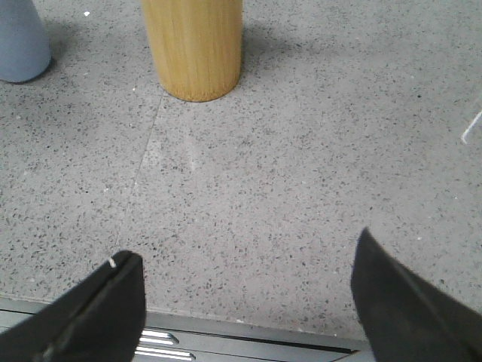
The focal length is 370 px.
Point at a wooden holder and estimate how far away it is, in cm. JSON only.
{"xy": [193, 34], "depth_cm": 27.8}
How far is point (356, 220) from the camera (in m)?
0.28
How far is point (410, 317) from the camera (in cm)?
8.0
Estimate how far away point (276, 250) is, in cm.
27.0
